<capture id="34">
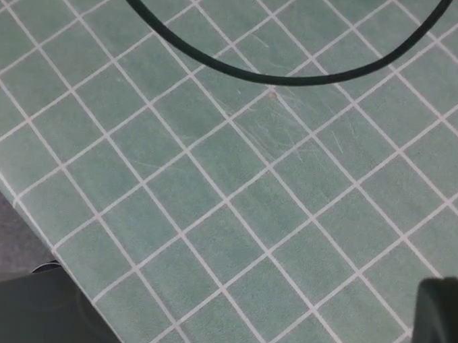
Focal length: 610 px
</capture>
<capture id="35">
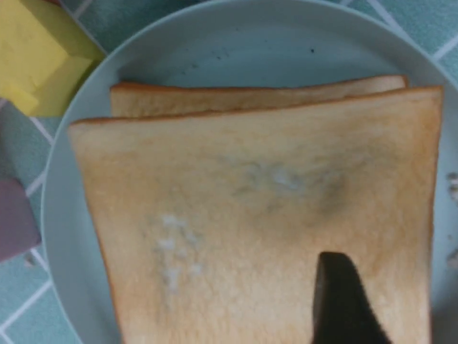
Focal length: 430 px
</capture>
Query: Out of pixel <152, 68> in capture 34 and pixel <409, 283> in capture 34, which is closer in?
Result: pixel <409, 283> in capture 34
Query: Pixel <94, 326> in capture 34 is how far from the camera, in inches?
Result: 18.2 inches
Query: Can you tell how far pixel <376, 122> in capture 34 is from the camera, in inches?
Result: 17.9 inches
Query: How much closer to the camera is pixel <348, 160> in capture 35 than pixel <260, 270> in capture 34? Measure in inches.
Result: 11.2 inches
